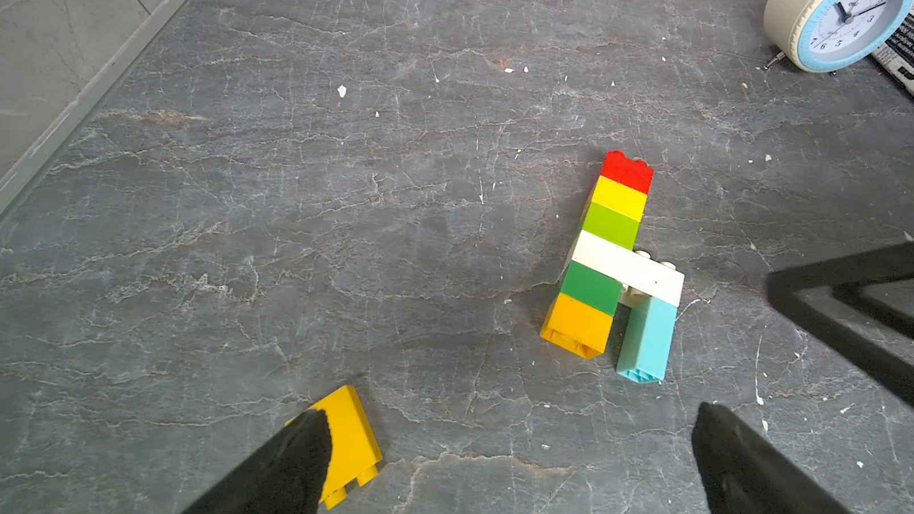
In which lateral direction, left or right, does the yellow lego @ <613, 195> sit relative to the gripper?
right
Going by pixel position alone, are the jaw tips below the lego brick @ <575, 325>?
yes
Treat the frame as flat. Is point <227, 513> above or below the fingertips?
below
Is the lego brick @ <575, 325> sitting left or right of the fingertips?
right
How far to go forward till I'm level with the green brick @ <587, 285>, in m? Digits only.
0.111
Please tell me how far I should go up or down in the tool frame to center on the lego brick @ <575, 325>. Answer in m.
0.050 down
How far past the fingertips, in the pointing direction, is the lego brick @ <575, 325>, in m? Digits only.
0.095
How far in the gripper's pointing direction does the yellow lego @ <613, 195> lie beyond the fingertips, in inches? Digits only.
6.1
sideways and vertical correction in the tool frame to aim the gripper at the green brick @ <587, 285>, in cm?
4.2 right, 3.8 down
